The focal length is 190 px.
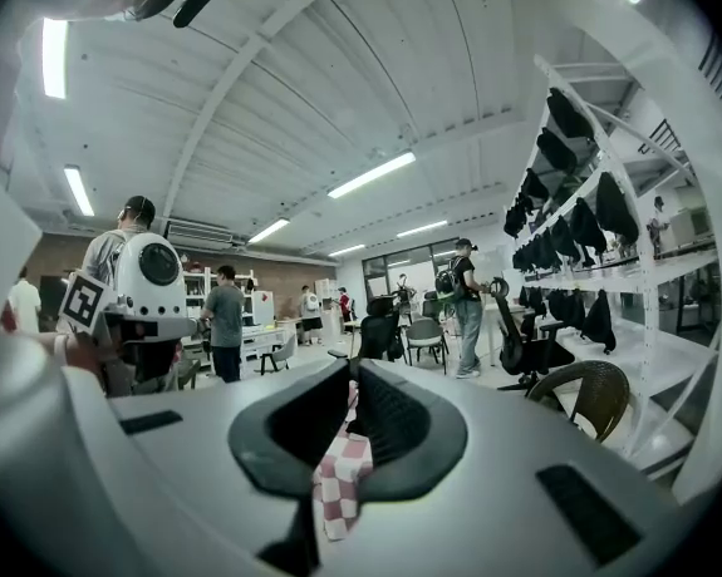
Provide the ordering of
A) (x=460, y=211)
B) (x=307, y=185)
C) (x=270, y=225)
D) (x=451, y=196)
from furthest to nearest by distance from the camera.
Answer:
(x=460, y=211) > (x=451, y=196) > (x=270, y=225) > (x=307, y=185)

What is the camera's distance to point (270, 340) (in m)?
2.803

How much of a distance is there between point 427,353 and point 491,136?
11.508 feet

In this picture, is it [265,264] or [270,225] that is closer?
[270,225]

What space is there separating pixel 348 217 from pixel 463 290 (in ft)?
9.464

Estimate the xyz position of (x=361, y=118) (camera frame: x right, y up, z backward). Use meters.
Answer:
(0.017, 1.727, -1.488)

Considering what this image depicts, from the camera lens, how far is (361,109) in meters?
1.380

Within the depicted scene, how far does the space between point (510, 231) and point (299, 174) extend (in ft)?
9.216

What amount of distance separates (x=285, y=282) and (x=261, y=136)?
13.698 ft

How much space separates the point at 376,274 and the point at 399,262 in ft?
2.388

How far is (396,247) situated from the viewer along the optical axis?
4.931 metres

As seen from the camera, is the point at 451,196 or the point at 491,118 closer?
the point at 491,118

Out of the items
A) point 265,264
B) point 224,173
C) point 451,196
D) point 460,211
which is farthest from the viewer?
point 265,264

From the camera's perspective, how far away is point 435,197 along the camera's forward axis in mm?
3420

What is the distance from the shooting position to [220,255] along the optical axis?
3.763 meters

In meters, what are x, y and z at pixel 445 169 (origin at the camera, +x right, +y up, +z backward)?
(1.355, 1.841, -2.513)

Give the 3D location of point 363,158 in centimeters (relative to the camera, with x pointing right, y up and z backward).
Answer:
(4.6, 169.2, -213.4)

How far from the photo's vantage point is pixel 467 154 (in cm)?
214.1

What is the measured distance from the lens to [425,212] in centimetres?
382.5

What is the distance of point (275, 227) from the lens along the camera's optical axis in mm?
3033

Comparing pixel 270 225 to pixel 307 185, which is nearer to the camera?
pixel 307 185

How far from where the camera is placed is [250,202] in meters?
2.708

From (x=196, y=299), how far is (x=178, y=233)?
1.314 m
